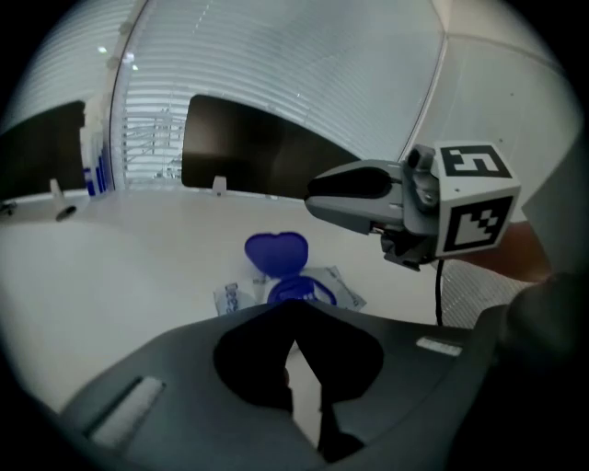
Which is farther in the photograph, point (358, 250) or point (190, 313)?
point (358, 250)

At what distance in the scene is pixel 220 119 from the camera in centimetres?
24.6

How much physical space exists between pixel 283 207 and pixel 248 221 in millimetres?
155

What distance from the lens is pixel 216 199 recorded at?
1.148 feet

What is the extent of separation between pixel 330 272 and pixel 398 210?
0.174 metres

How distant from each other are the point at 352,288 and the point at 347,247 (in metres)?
0.147

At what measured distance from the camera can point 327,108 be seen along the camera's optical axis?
35.5 centimetres

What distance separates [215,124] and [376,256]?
23.07 inches

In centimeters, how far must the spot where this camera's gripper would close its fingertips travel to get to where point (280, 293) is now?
7.6

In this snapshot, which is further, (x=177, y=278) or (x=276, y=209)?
(x=276, y=209)

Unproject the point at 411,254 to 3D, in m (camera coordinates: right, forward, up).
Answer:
(0.121, 0.119, -0.021)

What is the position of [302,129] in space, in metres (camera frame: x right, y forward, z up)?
(0.021, 0.350, 0.307)

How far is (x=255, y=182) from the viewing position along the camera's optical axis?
400 mm

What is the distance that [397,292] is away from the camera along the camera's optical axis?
0.300 metres

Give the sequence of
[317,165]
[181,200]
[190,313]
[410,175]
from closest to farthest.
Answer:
[410,175]
[190,313]
[181,200]
[317,165]

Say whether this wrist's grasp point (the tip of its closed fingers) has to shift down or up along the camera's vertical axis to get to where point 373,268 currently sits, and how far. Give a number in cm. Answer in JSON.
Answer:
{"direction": "down", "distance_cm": 4.3}

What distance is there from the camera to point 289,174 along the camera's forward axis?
433mm

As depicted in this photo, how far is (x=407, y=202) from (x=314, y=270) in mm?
174

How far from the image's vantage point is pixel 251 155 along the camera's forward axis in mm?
341

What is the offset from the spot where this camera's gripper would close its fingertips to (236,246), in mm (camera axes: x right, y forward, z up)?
(-118, 140, 29)

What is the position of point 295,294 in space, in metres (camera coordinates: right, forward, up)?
(0.001, 0.179, -0.083)

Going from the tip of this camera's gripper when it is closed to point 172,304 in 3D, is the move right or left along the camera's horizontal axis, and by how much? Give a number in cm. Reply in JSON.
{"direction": "left", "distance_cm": 16.3}

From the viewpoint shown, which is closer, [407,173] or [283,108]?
[407,173]

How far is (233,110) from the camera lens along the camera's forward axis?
246 millimetres

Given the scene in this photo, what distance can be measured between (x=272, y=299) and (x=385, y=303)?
256 millimetres

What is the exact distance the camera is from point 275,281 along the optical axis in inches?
7.56

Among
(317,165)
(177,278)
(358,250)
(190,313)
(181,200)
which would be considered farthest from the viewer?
(317,165)
